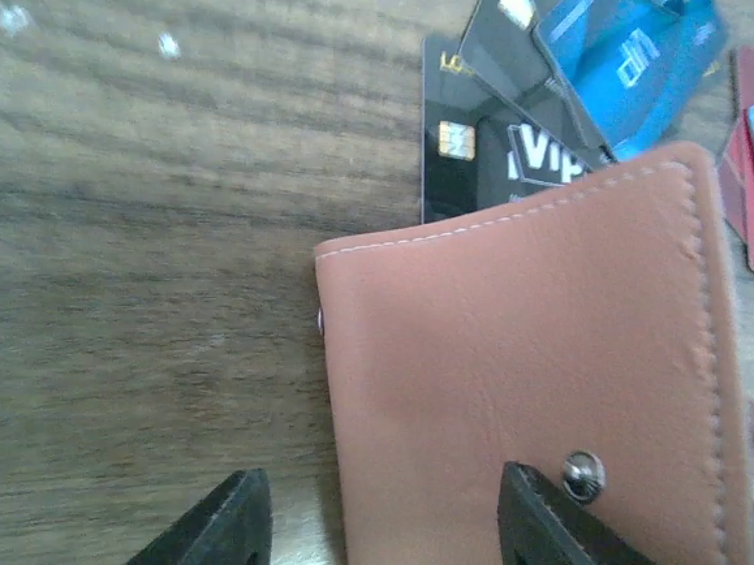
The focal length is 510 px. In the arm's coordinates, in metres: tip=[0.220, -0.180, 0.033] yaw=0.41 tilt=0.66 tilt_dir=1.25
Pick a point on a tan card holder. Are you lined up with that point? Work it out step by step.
Tan card holder: pixel (550, 326)
Where the gripper would land if it went straight down: (357, 480)
Gap right in the picture: about 0.023 m
Gap up in the picture: about 0.031 m
Picture right, in the arm's axes = (cos(yaw), sin(yaw)) = (cos(0.41), sin(0.41)) = (0.917, 0.399)
Picture up, in the arm's axes = (-sin(yaw), cos(yaw)) = (-0.399, 0.917)
Move = gap right * picture right + gap up * picture up = 0.023 * (0.917, 0.399) + 0.031 * (-0.399, 0.917) = (0.009, 0.038) m
New position = tip + move = (0.220, -0.180) + (0.009, 0.038) = (0.229, -0.142) m
Length of the move = sqrt(0.009^2 + 0.038^2) = 0.039 m
Lined up (within 0.02 m)? 0.039 >= 0.02, so no
